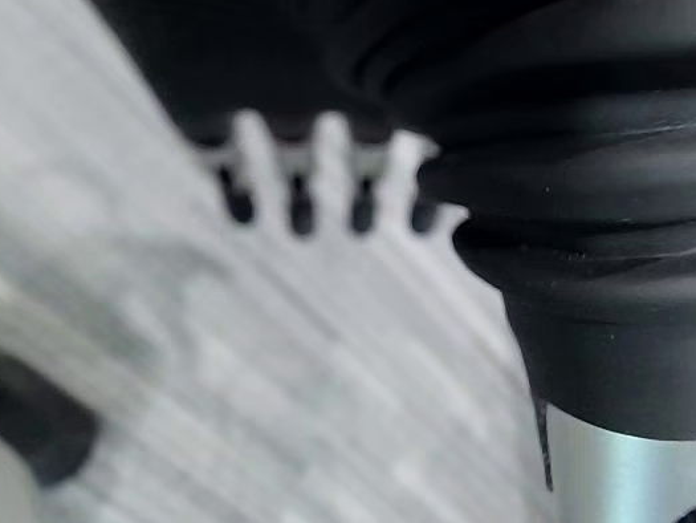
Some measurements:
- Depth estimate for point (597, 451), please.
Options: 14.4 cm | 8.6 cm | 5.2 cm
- 8.6 cm
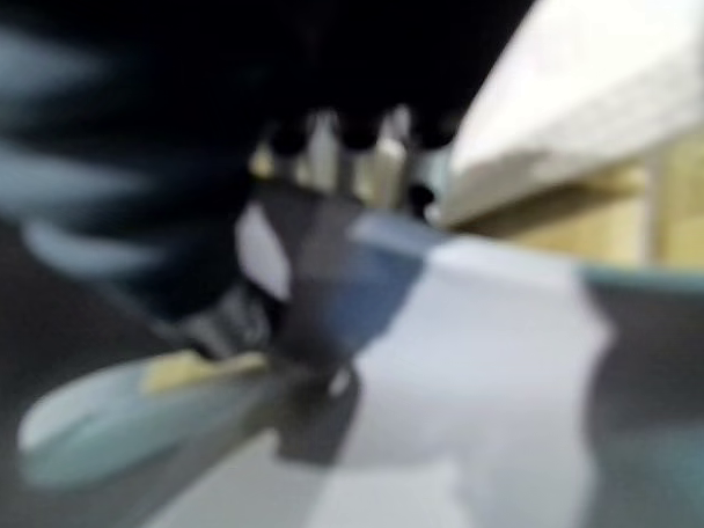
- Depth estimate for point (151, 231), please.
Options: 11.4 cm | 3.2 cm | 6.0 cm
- 6.0 cm
